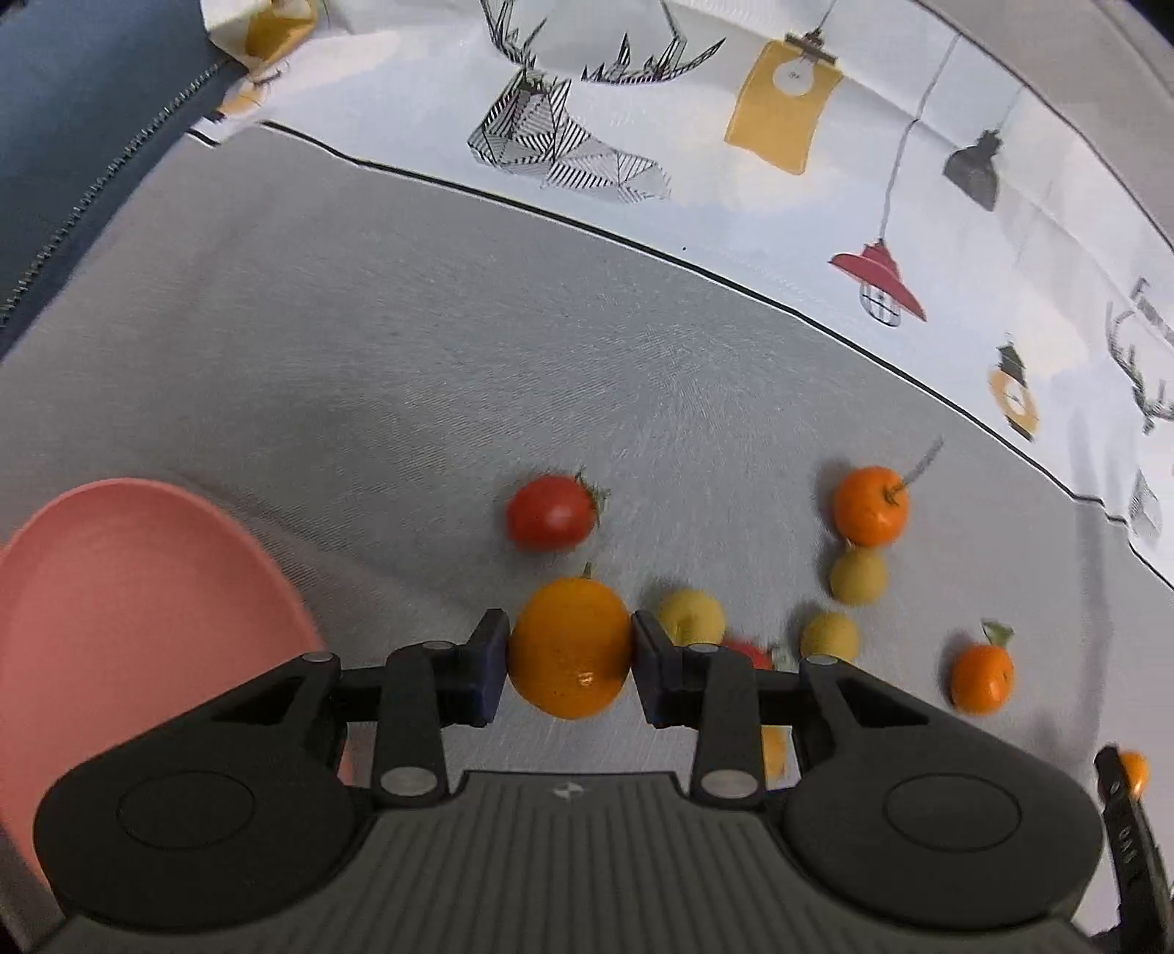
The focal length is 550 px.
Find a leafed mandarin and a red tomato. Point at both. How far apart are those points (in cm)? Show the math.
Leafed mandarin: at (982, 675), depth ≈ 20.7 cm
Red tomato: at (552, 511), depth ≈ 20.2 cm
Gap in the image plane ≈ 23.2 cm
Depth gap = 20.7 - 20.2 = 0.5 cm
Distance = sqrt(gap in the image plane^2 + depth gap^2) = sqrt(23.2^2 + 0.5^2) = 23.2 cm
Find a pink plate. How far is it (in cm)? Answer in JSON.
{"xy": [110, 587], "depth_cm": 16.1}
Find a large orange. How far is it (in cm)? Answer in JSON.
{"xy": [571, 646], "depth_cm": 13.1}
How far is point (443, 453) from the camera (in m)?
0.219
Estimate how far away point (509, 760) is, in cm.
18.5
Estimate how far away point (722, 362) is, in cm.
25.6
